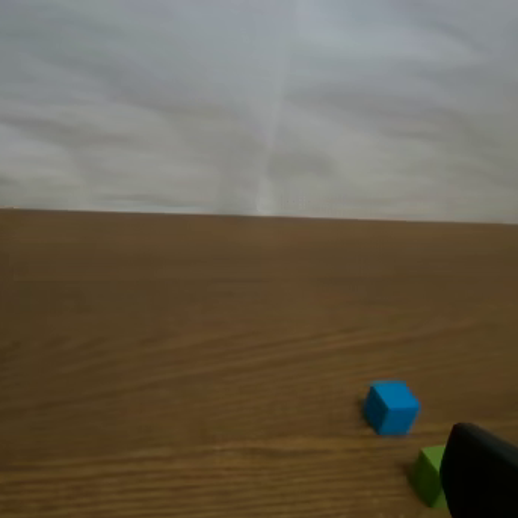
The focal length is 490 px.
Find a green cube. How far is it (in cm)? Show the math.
Location: (426, 474)
Edge pixels: (426, 447), (428, 505)
Span in pixels = √((428 − 426)² + (505 − 447)²) = 58 px
Physical span ≈ 3.5 cm
Depth = focal length × physical span ÷ span in pixels = 490 × 3.5 ÷ 58 = 29.6 cm
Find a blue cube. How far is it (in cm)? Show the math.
Location: (391, 407)
Edge pixels: (391, 381), (391, 434)
Span in pixels = 434 − 381 = 53 px
Physical span ≈ 3.7 cm
Depth = focal length × physical span ÷ span in pixels = 490 × 3.7 ÷ 53 = 34.2 cm
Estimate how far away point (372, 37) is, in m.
0.595
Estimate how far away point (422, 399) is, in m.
0.393
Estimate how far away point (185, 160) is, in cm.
62.5
